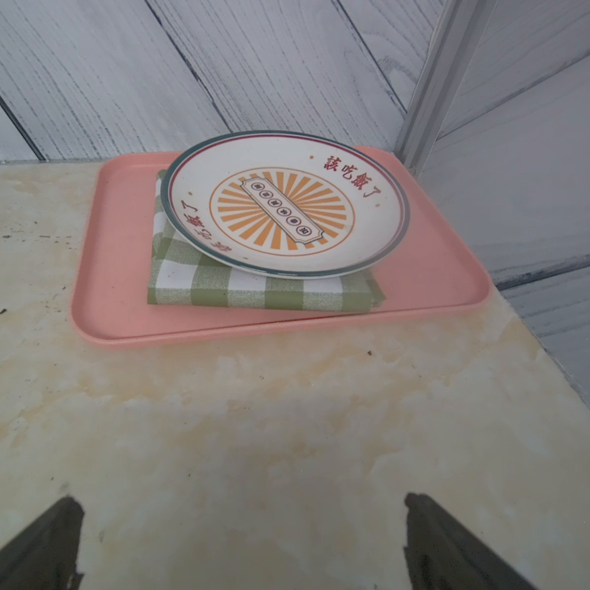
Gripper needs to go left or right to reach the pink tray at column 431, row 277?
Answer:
Right
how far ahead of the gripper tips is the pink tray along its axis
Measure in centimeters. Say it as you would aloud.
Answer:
Nineteen centimetres
